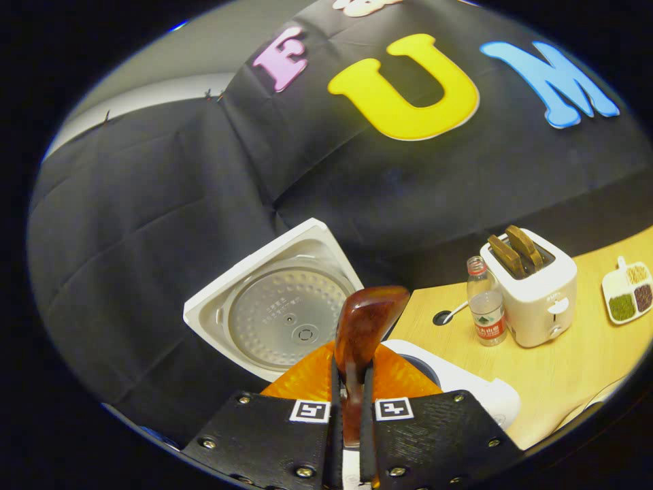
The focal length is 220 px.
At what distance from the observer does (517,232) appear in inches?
10.72

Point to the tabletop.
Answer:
(566, 374)

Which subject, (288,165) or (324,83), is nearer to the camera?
(324,83)

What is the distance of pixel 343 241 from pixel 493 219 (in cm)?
43.4

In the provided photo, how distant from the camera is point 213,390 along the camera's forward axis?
2.032ft

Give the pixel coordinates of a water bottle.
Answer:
(486, 313)

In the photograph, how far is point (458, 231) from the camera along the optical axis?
491mm

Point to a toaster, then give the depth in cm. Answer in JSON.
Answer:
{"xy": [535, 292], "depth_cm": 19.1}

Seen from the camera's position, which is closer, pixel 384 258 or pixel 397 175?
pixel 397 175

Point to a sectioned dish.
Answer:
[628,297]

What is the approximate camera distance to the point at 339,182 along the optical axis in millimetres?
589

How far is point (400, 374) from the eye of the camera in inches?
3.38

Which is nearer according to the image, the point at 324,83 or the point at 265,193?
the point at 324,83

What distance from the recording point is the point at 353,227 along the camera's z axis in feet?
2.072

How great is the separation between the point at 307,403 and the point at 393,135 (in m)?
0.558

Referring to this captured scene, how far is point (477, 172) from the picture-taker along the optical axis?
387 millimetres

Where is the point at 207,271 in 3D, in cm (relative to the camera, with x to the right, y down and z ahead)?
(-49.4, 11.8, 80.2)

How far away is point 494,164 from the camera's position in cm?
35.0

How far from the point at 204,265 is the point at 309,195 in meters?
0.546

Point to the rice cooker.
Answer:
(457, 381)

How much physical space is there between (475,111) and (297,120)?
50.0 centimetres

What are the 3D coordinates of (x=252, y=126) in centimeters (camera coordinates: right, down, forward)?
(-28.9, -49.9, 67.4)
